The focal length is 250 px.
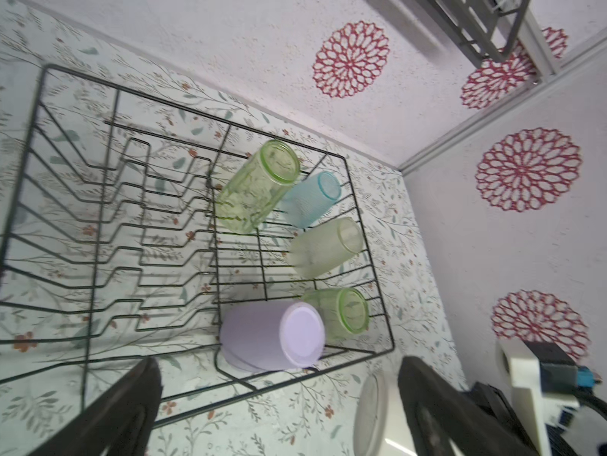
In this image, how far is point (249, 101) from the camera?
60.8 centimetres

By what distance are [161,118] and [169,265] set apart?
0.25 meters

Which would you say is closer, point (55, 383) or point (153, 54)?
point (55, 383)

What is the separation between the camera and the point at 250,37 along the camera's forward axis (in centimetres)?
50.0

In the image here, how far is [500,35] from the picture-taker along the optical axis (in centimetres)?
58.8

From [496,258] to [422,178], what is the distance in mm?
333

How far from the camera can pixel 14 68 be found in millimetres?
318

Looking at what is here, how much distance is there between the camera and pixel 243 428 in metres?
0.34

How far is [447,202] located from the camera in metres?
0.86

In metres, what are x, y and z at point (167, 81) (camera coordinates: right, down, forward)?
(-0.262, -0.261, 0.466)

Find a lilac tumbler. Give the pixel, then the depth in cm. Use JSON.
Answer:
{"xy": [272, 339], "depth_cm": 26.3}

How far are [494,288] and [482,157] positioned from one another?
355mm

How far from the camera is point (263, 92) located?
0.61 meters

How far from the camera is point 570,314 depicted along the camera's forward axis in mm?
625

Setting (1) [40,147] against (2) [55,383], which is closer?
(2) [55,383]

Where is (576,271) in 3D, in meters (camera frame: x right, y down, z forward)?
(0.608, 0.092, 0.626)

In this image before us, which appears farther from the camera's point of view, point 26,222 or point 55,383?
point 26,222

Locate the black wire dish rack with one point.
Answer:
(98, 236)

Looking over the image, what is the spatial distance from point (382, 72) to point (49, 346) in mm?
753
